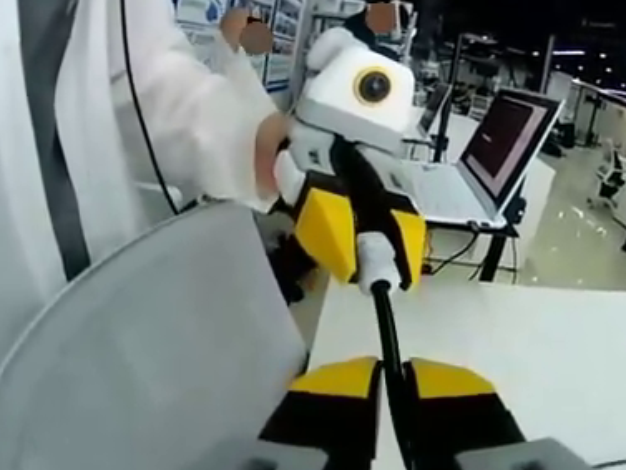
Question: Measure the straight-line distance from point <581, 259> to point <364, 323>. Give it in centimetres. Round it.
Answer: Approx. 272 cm.

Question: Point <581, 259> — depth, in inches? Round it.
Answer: Approx. 89 in.

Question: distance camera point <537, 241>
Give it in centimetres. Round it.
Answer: Approx. 252 cm.

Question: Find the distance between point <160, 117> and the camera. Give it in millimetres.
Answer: Approx. 307 mm.

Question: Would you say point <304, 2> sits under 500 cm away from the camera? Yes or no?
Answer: Yes.

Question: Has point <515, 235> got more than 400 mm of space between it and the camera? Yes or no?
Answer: Yes.

